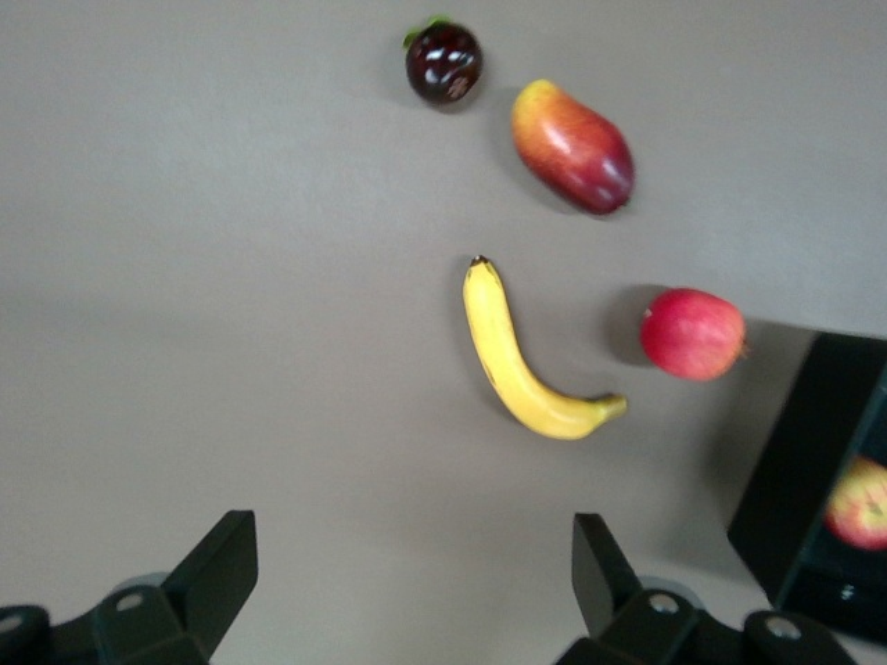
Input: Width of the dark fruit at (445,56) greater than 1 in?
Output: Yep
